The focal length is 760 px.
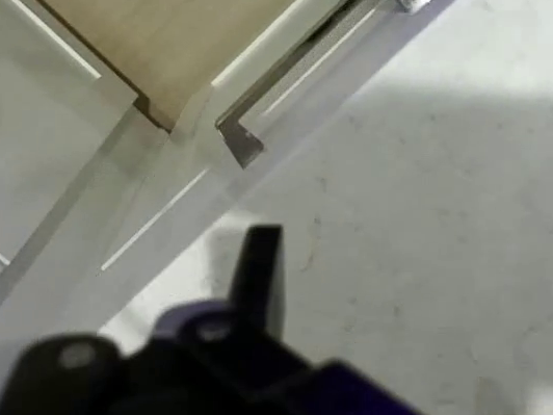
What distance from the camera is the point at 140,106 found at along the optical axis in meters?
1.256

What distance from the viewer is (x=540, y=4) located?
10.96 inches

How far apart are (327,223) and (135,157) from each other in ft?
2.298

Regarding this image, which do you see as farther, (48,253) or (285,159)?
(48,253)

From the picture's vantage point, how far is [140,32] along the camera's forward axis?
121.4 cm

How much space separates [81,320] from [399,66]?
0.623 ft

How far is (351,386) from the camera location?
9.5 cm

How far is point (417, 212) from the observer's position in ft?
1.008

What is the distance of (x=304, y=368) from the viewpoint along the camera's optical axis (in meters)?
0.099

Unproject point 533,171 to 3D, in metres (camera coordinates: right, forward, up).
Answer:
(0.105, 0.302, 0.015)

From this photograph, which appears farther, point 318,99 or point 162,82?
point 162,82

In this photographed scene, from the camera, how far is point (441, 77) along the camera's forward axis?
288 millimetres

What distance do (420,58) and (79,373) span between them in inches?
8.35

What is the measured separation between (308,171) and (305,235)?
0.027 meters

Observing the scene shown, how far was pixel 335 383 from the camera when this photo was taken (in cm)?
9.6

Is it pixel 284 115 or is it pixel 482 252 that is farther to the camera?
pixel 284 115

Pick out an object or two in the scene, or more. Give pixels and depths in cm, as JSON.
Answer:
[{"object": "counter", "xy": [503, 210], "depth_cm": 30.7}]

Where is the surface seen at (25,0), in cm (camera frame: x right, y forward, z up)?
(-35.2, 110.1, 29.4)
